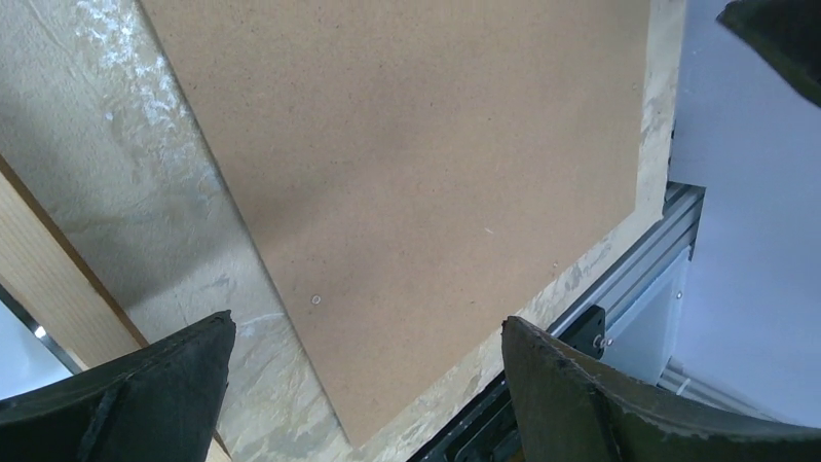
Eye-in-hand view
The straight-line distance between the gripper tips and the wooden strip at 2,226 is 0.105 meters.
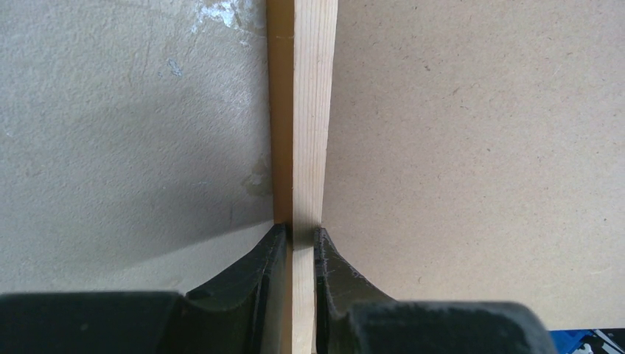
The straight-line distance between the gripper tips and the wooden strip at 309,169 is 0.036 meters.
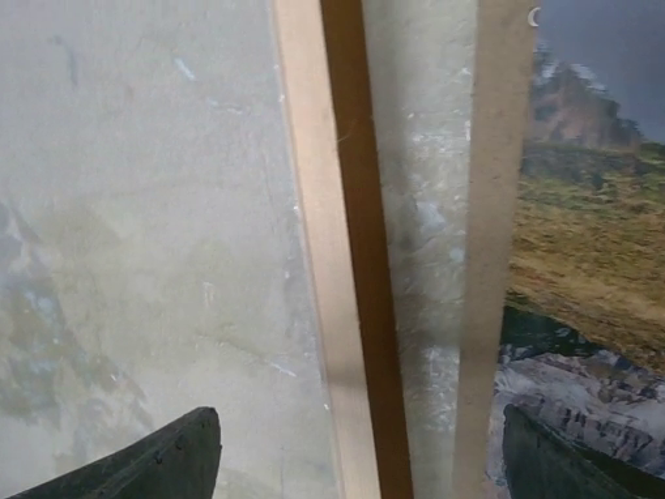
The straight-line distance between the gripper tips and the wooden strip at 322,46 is 0.093 meters.
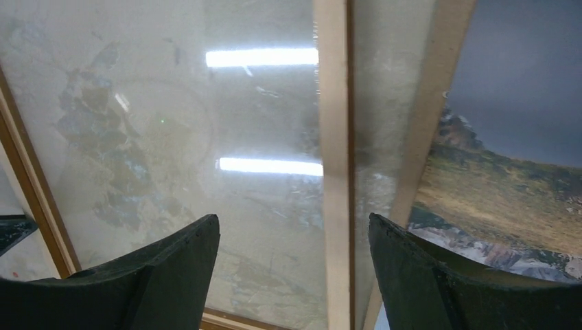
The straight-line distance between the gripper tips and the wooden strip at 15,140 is 0.308 meters.
